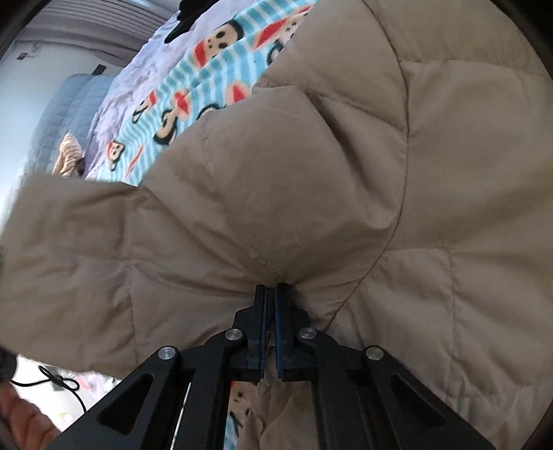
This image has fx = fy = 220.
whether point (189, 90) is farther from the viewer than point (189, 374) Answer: yes
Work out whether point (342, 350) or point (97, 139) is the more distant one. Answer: point (97, 139)
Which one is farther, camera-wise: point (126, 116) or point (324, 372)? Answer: point (126, 116)
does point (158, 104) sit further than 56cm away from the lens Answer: no
